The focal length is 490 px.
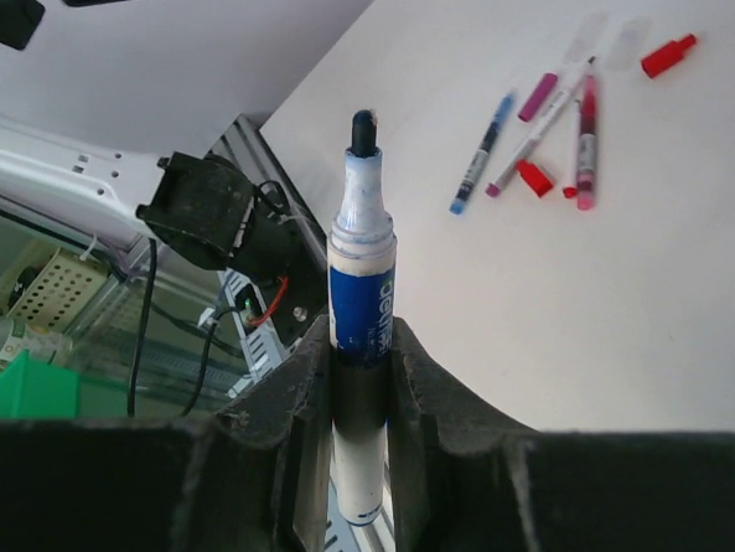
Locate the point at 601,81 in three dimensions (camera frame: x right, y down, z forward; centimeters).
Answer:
(18.1, -15.0, 36.8)

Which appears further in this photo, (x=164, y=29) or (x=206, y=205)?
(x=164, y=29)

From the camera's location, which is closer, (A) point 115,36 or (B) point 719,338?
(B) point 719,338

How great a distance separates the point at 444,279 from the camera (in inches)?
15.16

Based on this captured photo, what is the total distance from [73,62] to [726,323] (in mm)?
710

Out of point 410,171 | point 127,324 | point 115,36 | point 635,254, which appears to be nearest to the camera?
point 635,254

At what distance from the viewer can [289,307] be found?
469 millimetres

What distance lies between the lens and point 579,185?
0.338m

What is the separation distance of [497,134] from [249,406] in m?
0.378

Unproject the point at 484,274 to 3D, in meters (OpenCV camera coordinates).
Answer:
(0.088, -0.001, 0.365)

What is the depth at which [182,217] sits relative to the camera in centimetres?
39.3

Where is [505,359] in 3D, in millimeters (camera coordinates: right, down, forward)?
(94, 56, 330)

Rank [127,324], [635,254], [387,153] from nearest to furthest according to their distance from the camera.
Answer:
[635,254] → [387,153] → [127,324]

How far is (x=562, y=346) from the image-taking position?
0.311m

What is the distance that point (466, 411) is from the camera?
8.0cm

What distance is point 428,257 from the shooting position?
403 millimetres

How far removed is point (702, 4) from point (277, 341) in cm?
43.7

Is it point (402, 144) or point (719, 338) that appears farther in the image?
point (402, 144)

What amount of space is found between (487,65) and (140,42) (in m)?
0.440

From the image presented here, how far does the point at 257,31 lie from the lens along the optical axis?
650 millimetres

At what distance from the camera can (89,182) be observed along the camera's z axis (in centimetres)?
39.2

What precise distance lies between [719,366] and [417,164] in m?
0.288

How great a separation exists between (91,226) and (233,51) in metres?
0.330
